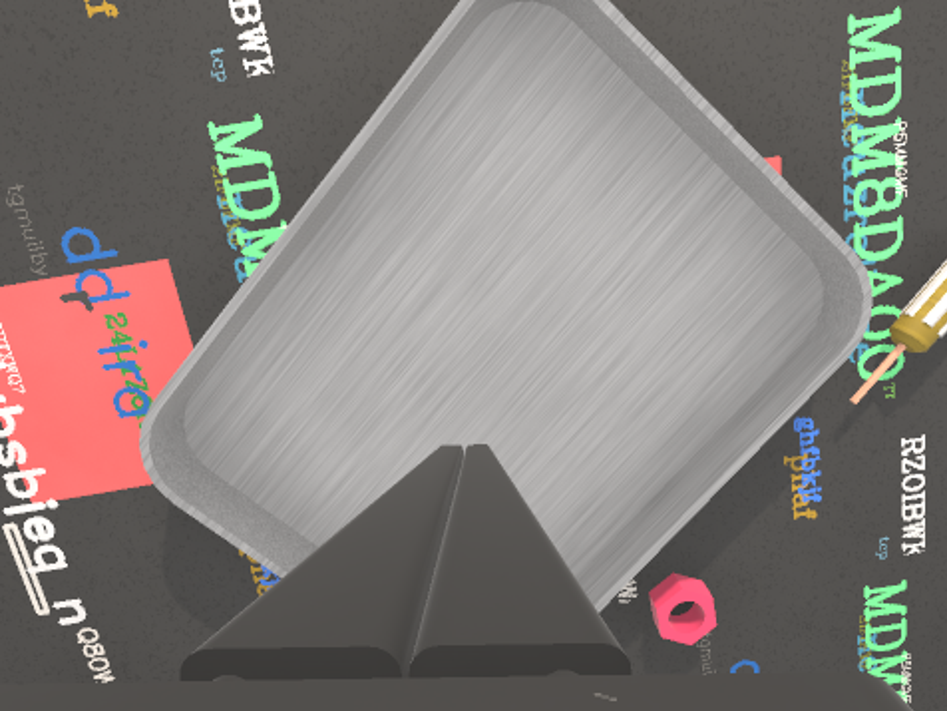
TCP centering move for the nut at (689, 620) (inches; positive means left and down)	-3.7, 4.4
TCP centering move for the screwdriver at (942, 301) (inches; positive means left and down)	-7.2, -1.4
TCP centering move for the tray at (516, 305) (inches; use signs: + is left and down)	-0.6, -1.4
TCP centering move for the surface at (14, 52) (inches; count left and down as positive)	6.7, -5.0
TCP centering move for the surface at (54, 234) (inches; positive means left and down)	6.5, -2.5
TCP centering move for the surface at (878, 375) (inches; count left and down as positive)	-6.5, -0.2
fingertips to the nut at (689, 620) along approach axis (inches)	4.2
